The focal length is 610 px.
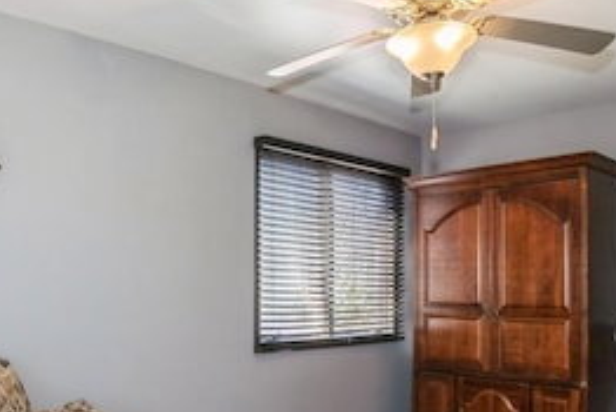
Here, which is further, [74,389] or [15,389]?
[74,389]

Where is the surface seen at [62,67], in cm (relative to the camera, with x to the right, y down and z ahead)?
(-120, -66, 294)

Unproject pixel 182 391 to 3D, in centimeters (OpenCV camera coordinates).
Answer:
(-71, 104, 325)

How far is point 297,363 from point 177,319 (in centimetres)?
101

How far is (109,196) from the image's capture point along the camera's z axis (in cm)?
305

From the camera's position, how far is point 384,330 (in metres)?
4.70

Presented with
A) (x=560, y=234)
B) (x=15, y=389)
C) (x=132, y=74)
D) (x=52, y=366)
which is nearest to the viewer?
(x=15, y=389)

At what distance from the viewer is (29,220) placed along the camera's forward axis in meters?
2.73

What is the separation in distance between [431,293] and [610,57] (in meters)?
1.67

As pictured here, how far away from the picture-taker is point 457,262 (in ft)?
13.9

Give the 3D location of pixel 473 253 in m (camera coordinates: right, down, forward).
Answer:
(1.03, 0.34, 4.18)

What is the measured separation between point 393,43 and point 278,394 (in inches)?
92.2

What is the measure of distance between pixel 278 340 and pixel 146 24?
200 cm

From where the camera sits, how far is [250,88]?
388 cm

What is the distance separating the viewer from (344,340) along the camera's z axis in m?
4.30

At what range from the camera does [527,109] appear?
465 cm

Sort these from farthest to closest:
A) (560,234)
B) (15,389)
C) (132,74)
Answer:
(560,234) → (132,74) → (15,389)

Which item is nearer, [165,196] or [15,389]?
[15,389]

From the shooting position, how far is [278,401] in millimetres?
3793

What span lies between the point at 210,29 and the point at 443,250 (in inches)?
86.1

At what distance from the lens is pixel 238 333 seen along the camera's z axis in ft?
11.8

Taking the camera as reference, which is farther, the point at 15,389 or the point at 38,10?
the point at 38,10

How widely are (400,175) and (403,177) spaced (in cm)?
4
